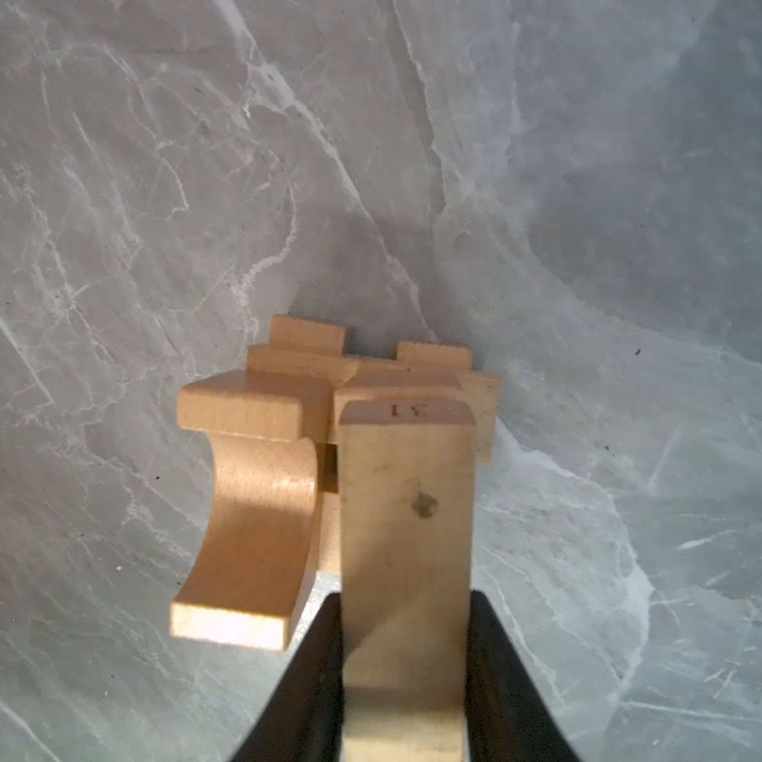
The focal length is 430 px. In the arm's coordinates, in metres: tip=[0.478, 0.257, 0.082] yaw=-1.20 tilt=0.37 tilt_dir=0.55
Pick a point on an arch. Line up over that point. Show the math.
Arch: pixel (257, 521)
Spot straight below the gripper: (399, 613)
Gap right in the image ≈ -0.041 m
Gap up in the image ≈ 0.010 m
Image right, in the arm's axes = (cos(yaw), sin(yaw)) = (cos(-1.20), sin(-1.20)) = (0.362, -0.932)
Image up, in the arm's axes = (-sin(yaw), cos(yaw)) = (0.932, 0.362)
Move = gap right × image right + gap up × image up = -0.041 × (0.362, -0.932) + 0.010 × (0.932, 0.362) = (-0.006, 0.042) m
New position = tip + move = (0.478, 0.257) + (-0.006, 0.042) = (0.472, 0.299) m
Distance to move = √((-0.006)² + 0.042²) = 0.042 m
Already lined up (within 0.02 m)? 0.042 ≥ 0.02, so no
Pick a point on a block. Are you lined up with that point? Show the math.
Block: pixel (406, 502)
Spot straight below the gripper: (399, 613)
Gap right in the image ≈ 0.002 m
Gap up in the image ≈ 0.029 m
Image right, in the arm's axes = (cos(yaw), sin(yaw)) = (cos(-1.20), sin(-1.20)) = (0.362, -0.932)
Image up, in the arm's axes = (-sin(yaw), cos(yaw)) = (0.932, 0.362)
Move = gap right × image right + gap up × image up = 0.002 × (0.362, -0.932) + 0.029 × (0.932, 0.362) = (0.028, 0.009) m
New position = tip + move = (0.478, 0.257) + (0.028, 0.009) = (0.506, 0.266) m
Distance to move = √(0.028² + 0.009²) = 0.029 m
Lined up (within 0.02 m)? 0.029 ≥ 0.02, so no
